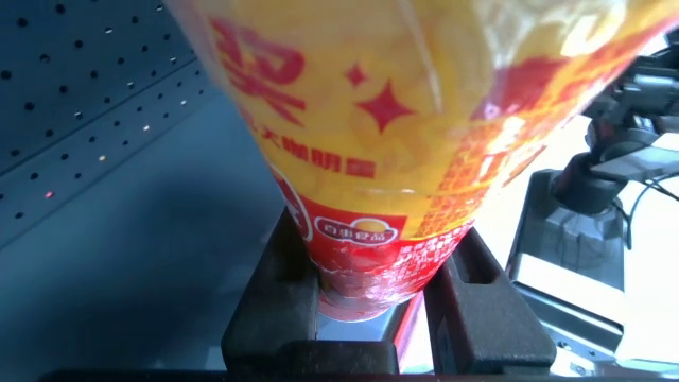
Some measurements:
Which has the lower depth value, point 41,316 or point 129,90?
point 41,316
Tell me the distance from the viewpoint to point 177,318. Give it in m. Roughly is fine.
0.26
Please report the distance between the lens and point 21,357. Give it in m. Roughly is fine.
0.23
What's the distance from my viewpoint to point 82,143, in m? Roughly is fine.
0.29
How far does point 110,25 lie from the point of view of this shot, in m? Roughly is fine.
0.26
